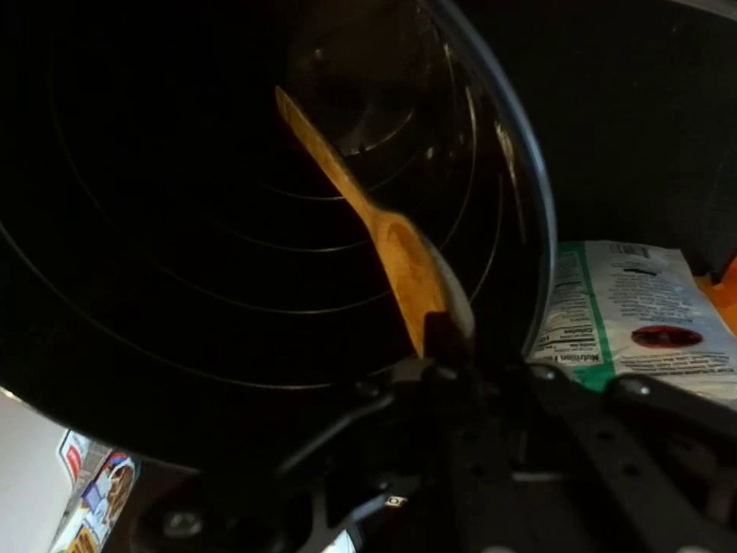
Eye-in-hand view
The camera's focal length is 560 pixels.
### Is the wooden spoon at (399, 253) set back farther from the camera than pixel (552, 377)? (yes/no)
Yes.

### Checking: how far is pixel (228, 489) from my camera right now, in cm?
9.1

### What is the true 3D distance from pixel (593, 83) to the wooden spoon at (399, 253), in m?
0.296

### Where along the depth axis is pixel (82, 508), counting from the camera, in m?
0.592

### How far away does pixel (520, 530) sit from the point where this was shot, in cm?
7.4

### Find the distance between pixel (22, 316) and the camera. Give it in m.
0.303

